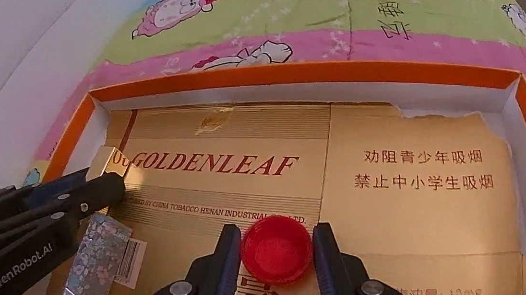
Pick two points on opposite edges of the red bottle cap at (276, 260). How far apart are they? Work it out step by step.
Physical size ≈ 3.1 cm
Edge pixels: (276, 215), (276, 285)
Size in the image = 285 - 215 = 70 px
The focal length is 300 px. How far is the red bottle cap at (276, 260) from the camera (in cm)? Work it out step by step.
Depth = focal length · physical size / size in the image = 300 · 3.1 / 70 = 13.3 cm
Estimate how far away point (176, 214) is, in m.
0.155
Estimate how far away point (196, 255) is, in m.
0.139
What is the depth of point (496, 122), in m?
0.133
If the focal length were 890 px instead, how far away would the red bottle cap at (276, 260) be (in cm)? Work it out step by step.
Depth = focal length · physical size / size in the image = 890 · 3.1 / 70 = 39.4 cm
